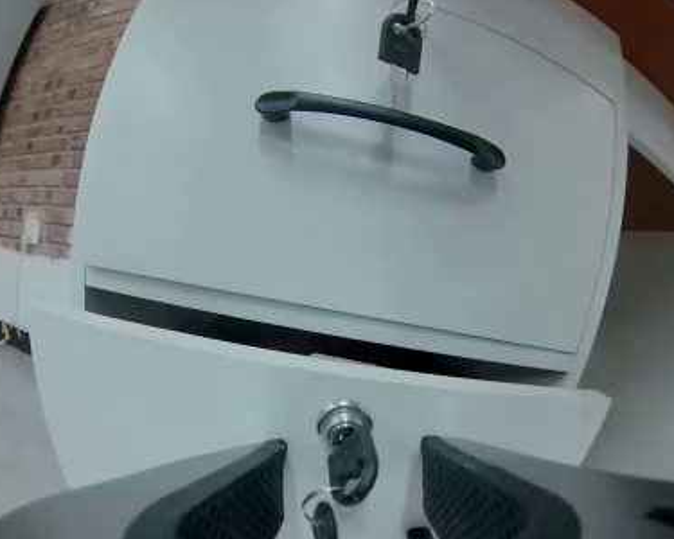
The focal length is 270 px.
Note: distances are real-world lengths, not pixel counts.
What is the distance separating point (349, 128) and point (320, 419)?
0.123 m

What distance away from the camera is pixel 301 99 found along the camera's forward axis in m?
0.107

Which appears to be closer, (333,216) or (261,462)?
(261,462)

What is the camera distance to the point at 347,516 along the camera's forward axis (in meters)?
0.091

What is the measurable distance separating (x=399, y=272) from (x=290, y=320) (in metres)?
0.057

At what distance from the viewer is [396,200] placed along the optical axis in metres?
0.122

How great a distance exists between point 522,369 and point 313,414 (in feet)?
0.434

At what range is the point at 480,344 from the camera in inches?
5.07

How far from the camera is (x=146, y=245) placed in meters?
0.120

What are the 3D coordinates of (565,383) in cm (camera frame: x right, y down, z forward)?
(14.9, 7.0, 13.3)

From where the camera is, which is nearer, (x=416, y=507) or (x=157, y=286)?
(x=416, y=507)

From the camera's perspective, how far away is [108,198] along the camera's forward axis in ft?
0.385

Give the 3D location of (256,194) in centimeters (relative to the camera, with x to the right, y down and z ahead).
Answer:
(-3.6, -3.4, 12.0)

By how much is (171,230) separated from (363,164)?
95mm

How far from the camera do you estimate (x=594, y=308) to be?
0.422 feet

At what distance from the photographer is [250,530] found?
0.185 ft

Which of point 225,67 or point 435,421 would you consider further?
point 225,67
